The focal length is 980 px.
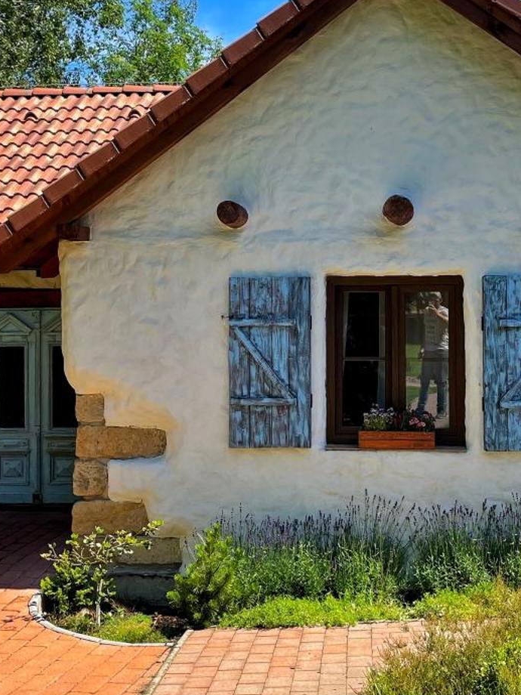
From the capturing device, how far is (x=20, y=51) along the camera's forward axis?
22.6 m

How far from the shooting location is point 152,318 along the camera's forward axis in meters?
7.72

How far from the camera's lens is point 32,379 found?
33.7 feet

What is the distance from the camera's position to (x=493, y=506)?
755cm

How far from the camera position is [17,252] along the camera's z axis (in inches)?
301

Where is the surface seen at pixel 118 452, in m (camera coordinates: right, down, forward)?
(-1.12, 0.81, 7.83)

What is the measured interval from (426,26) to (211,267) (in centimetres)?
253

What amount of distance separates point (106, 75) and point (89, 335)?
1976 centimetres

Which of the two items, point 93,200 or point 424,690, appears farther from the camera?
point 93,200

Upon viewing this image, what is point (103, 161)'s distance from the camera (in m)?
7.26

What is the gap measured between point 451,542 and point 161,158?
3.69m

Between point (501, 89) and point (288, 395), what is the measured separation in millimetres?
2877

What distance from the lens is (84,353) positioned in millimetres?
7788

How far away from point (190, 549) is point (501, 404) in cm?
265

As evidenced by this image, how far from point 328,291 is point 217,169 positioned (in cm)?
131

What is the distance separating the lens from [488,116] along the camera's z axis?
741 cm

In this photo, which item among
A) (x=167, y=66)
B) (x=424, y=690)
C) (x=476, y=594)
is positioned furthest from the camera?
(x=167, y=66)

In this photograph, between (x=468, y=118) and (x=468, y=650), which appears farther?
(x=468, y=118)

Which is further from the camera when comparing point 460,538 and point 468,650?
point 460,538

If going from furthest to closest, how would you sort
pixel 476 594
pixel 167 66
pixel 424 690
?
pixel 167 66 > pixel 476 594 > pixel 424 690

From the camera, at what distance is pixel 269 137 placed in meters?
7.58

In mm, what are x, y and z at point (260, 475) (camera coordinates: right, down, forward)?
(1, 985, 7707)

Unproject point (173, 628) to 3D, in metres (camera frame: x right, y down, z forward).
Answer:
(-0.61, 1.96, 7.03)
